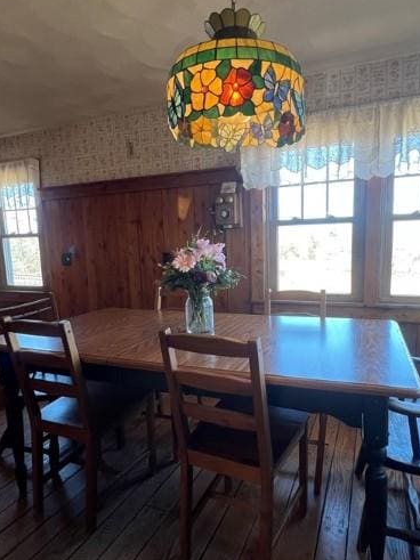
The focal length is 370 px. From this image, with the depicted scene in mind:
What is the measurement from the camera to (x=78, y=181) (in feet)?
12.7

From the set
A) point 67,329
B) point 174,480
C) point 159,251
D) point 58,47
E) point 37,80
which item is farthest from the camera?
point 159,251

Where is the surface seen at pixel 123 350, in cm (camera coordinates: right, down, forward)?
(-38, 32, 169)

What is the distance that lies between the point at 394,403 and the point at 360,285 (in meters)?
1.65

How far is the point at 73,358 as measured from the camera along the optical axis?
158cm

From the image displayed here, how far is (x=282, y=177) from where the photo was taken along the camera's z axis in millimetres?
2973

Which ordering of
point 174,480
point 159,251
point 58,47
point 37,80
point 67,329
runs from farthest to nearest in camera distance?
point 159,251, point 37,80, point 58,47, point 174,480, point 67,329

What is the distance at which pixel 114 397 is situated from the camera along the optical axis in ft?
6.23

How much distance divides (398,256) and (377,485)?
1919 mm

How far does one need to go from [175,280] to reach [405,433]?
47.8 inches

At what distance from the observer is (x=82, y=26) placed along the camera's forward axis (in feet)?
7.41

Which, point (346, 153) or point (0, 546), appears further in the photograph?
point (346, 153)

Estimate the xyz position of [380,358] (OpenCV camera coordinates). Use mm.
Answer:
(673, 313, 1410)

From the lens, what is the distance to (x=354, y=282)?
9.35 ft

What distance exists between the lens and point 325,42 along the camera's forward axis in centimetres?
242

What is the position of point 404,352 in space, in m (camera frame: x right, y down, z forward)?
(0.81, 0.31, 1.48)

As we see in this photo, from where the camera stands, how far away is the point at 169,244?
137 inches

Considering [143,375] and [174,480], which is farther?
[174,480]

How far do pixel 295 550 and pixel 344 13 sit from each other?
2697mm

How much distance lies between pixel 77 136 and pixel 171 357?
3227 mm

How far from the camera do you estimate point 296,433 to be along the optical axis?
1477 mm

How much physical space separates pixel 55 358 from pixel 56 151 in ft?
9.82

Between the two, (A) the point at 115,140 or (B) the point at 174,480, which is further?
(A) the point at 115,140
